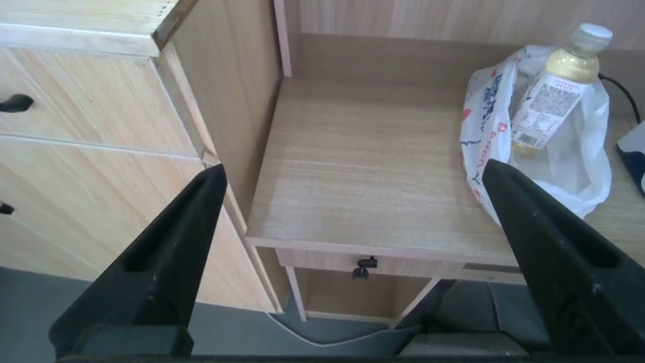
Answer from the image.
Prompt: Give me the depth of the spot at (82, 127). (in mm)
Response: Looks like 349 mm.

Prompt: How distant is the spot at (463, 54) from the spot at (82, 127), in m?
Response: Estimated: 0.634 m.

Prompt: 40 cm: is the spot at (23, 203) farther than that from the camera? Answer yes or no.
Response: yes

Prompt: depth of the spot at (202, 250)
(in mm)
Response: Approximately 105 mm.

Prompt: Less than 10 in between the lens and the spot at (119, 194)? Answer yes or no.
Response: no

